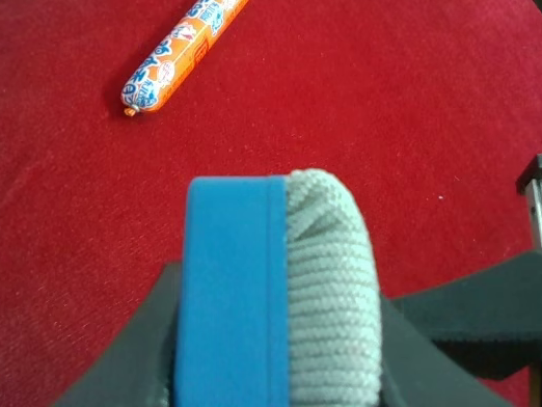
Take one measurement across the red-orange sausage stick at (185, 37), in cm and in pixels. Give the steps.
Real span ~ 3.0 cm
Edge pixels: (174, 28), (205, 54)
Apparent span = sqrt((205 - 174)**2 + (54 - 28)**2) = 40 px
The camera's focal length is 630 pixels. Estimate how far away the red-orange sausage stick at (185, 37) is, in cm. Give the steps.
Distance from the camera = focal length * real span / apparent span = 630 * 3.0 / 40 = 47.2 cm
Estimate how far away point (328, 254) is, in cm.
8.5
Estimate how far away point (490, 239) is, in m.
0.531
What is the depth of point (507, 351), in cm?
15.8
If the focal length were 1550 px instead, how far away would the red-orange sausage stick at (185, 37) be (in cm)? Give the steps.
Distance from the camera = focal length * real span / apparent span = 1550 * 3.0 / 40 = 116.2 cm
